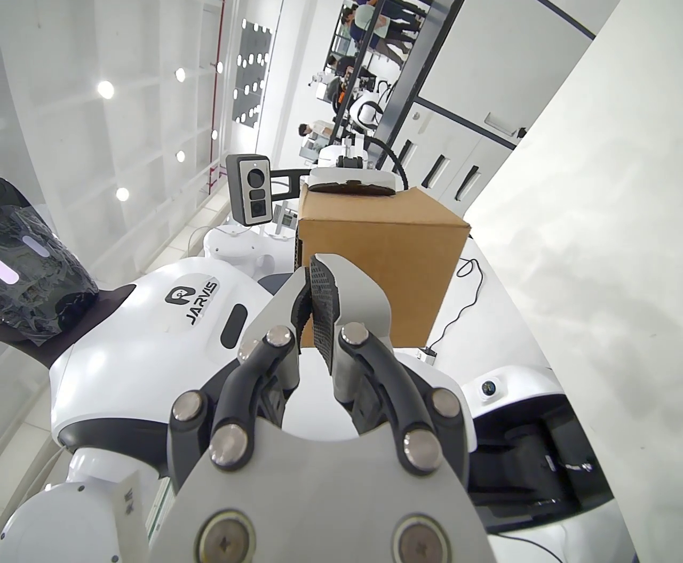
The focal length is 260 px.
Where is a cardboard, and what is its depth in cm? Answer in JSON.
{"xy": [404, 239], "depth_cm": 12.5}
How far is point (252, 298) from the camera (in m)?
0.390
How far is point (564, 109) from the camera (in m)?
0.485
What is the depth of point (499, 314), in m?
1.370
